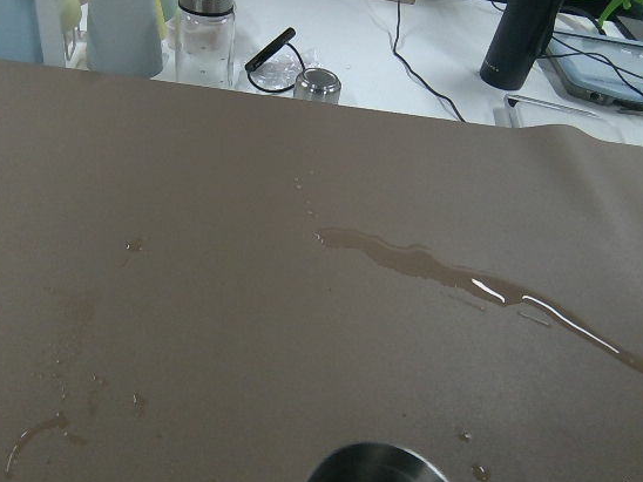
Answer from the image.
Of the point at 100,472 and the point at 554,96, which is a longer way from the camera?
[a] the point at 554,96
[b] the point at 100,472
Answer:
[a] the point at 554,96
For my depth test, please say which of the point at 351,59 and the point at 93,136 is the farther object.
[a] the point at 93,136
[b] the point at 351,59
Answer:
[b] the point at 351,59
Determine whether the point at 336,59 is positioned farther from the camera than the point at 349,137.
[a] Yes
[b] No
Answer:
[a] Yes
